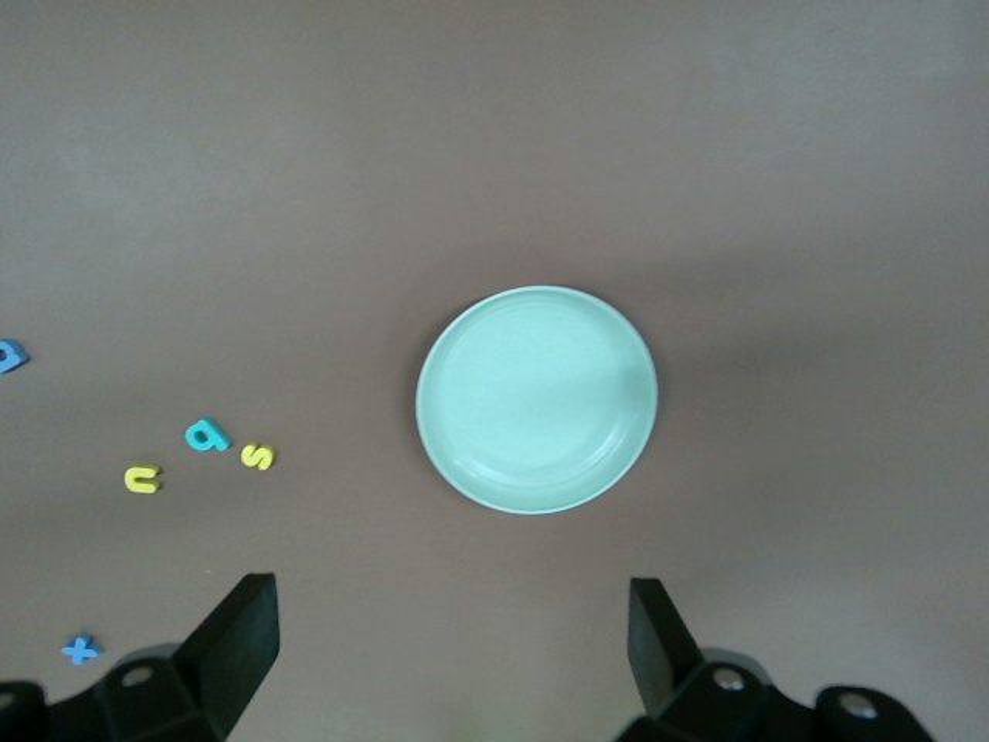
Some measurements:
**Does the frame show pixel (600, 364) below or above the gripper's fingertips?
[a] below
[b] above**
b

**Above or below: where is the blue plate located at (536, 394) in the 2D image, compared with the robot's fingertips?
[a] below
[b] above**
b

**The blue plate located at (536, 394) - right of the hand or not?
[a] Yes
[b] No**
a

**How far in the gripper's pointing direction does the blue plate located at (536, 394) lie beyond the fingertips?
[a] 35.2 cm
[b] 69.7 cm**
a

